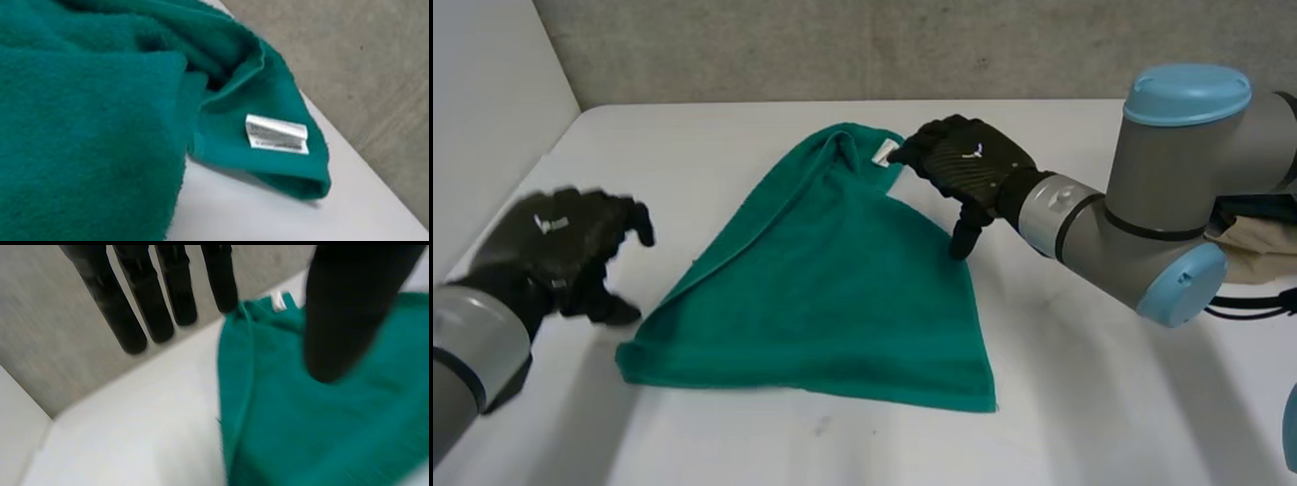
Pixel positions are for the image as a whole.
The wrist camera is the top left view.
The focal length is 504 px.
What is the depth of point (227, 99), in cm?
39.2
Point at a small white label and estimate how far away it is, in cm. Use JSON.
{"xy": [277, 134], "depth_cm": 36.2}
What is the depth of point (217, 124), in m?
0.371
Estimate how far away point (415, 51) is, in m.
0.540
